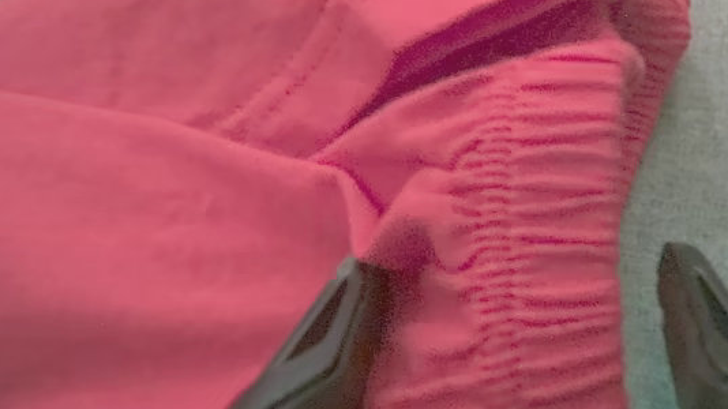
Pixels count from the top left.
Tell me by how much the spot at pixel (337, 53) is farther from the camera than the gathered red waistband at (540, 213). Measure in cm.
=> 3.4 cm
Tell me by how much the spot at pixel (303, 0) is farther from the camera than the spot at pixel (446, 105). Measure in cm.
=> 2.5 cm
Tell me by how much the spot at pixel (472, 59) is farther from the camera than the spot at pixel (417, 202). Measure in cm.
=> 2.4 cm
